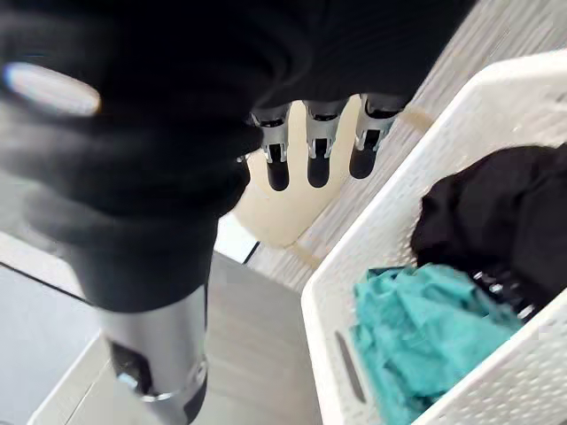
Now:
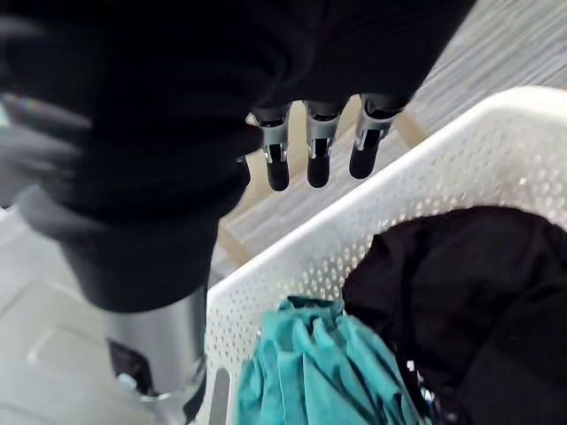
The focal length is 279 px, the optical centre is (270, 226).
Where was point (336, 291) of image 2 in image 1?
[405, 251]
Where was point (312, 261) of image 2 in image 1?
[378, 230]
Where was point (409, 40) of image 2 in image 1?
on the gripper
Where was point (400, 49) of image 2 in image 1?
on the gripper
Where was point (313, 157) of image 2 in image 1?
on the gripper
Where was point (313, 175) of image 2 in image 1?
on the gripper
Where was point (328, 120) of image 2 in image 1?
on the gripper
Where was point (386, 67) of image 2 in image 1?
on the gripper
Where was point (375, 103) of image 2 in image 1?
on the gripper
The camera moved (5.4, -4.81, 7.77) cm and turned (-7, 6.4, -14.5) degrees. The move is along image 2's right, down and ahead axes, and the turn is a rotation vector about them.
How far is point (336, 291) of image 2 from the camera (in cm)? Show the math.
Same point in image 1: (405, 251)
Lens distortion: small
With the camera's turn undone = (405, 251) rotated by (7, -6.4, 14.5) degrees = (362, 244)
Shift in y = 244 - 291 = -47 px
Pixels from centre = 244 - 226 = 18 px
Depth = (focal length · move down - pixels from centre · move ahead) / shift = (279 · (-4.81) - 18 · 7.77) / (-47) = (-1341.99 - 139.86) / (-47) = -1481.85 / (-47) = 31.5 cm
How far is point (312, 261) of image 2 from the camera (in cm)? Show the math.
Same point in image 1: (378, 230)
Lens distortion: small
With the camera's turn undone = (378, 230) rotated by (7, -6.4, 14.5) degrees = (344, 219)
Shift in y = 219 - 261 = -42 px
Pixels from centre = 219 - 226 = -7 px
Depth = (focal length · move down - pixels from centre · move ahead) / shift = (279 · (-4.81) - (-7) · 7.77) / (-42) = (-1341.99 - (-54.39)) / (-42) = -1287.6 / (-42) = 30.7 cm
